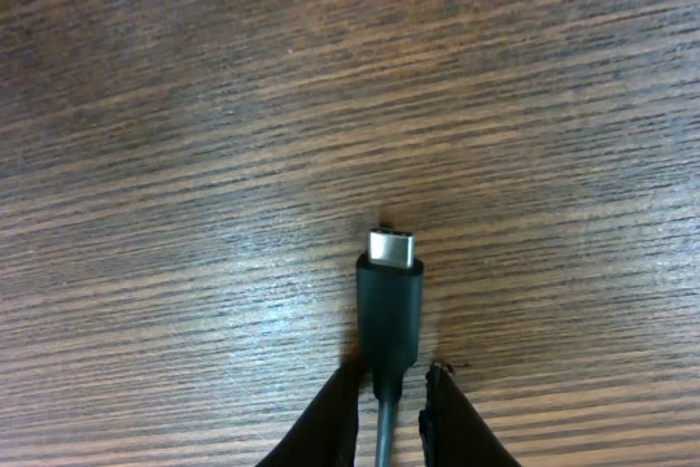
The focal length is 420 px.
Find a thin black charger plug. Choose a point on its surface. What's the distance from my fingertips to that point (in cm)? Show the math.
Where the fingertips would meet: at (391, 387), depth ≈ 9.5 cm
Thin black charger plug: at (389, 270), depth ≈ 7.7 cm
Forward = object depth − fingertip depth = 7.7 − 9.5 = -1.8 cm
Right of the fingertips ≈ 0.0 cm
Down from the fingertips ≈ -2.8 cm
Straight-line distance = √(forward² + right² + down²) = √((-1.8)² + 0.0² + (-2.8)²) = 3.3 cm
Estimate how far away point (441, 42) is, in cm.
6.2
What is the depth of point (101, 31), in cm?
6.4
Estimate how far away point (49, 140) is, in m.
0.07
